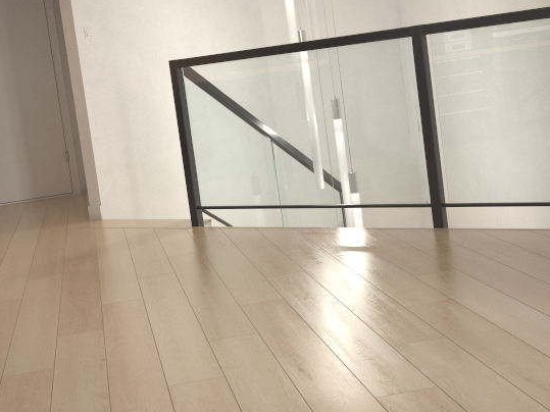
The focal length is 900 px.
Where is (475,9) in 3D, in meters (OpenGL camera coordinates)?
(1.42, 1.40, -6.52)

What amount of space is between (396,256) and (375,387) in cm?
152

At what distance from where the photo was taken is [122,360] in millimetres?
3106

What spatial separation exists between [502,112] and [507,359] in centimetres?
184

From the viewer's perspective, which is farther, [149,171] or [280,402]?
[149,171]

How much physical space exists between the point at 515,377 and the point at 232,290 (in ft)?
5.01

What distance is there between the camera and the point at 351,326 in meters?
3.19

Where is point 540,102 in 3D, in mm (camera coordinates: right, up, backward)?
(1194, 472, -4195)

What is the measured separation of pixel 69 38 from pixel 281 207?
78.5 inches

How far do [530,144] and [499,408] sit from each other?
2.11 m

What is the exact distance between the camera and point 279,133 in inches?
196

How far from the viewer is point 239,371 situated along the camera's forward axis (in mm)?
2874

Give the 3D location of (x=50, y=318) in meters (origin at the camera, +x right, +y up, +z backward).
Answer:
(-0.94, -0.47, -3.75)

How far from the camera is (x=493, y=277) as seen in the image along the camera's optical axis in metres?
3.59

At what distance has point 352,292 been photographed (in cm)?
362

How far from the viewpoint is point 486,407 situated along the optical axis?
2.42 meters

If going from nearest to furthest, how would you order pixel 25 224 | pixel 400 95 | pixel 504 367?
pixel 504 367, pixel 400 95, pixel 25 224

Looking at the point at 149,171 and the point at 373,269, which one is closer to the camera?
the point at 373,269

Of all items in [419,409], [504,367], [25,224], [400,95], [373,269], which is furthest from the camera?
[25,224]

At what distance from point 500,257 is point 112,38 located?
338cm

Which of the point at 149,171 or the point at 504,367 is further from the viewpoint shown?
the point at 149,171

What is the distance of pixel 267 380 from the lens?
2769mm

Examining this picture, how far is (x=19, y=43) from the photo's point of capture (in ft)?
24.0
